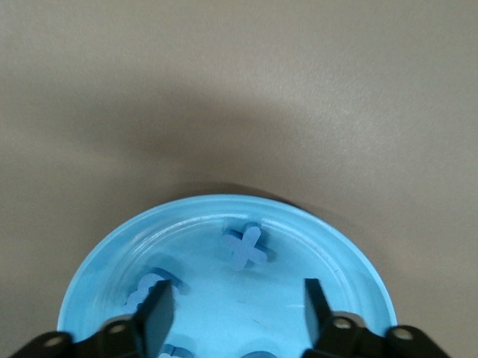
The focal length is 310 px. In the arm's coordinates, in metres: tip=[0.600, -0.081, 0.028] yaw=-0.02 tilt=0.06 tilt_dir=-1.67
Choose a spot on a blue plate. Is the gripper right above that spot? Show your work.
Blue plate: pixel (234, 314)
Where the gripper would land: (240, 269)
Error right in the image ≈ -0.005 m
Error up in the image ≈ -0.031 m
Image right, in the arm's axes = (cos(yaw), sin(yaw)) = (cos(-0.02), sin(-0.02)) = (1.000, -0.020)
Image up, in the arm's axes = (-sin(yaw), cos(yaw)) = (0.020, 1.000)
Move = error right × image right + error up × image up = -0.005 × (1.000, -0.020) + (-0.031) × (0.020, 1.000) = (-0.006, -0.031) m
Target = tip + move = (0.600, -0.081) + (-0.006, -0.031) = (0.594, -0.112) m
Length of the move = √((-0.006)² + (-0.031)²) = 0.032 m
Lined up (within 0.02 m)? 0.032 ≥ 0.02, so no
